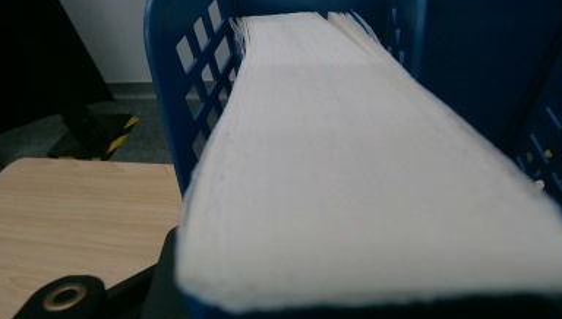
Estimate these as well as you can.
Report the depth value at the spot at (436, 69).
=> 179 millimeters
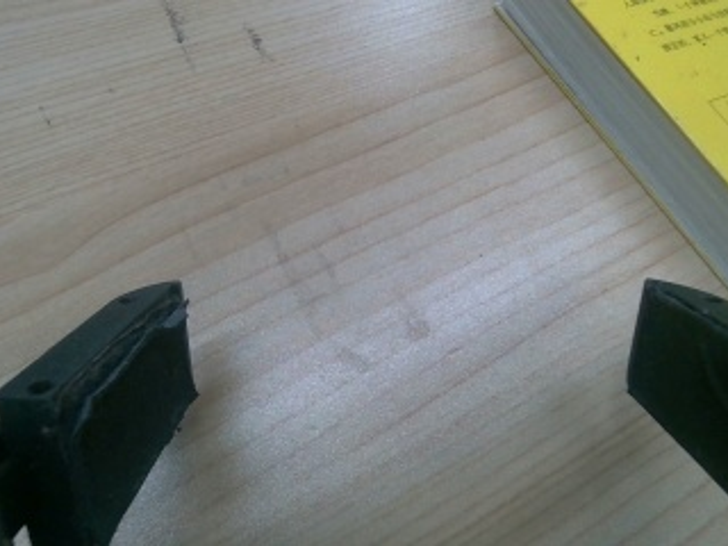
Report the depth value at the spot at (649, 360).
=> 86 millimeters
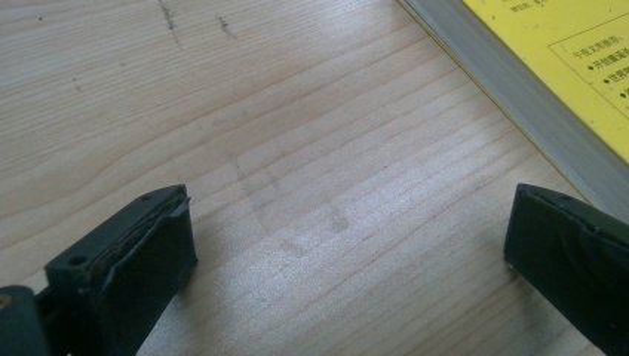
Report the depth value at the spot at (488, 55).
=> 118 millimeters
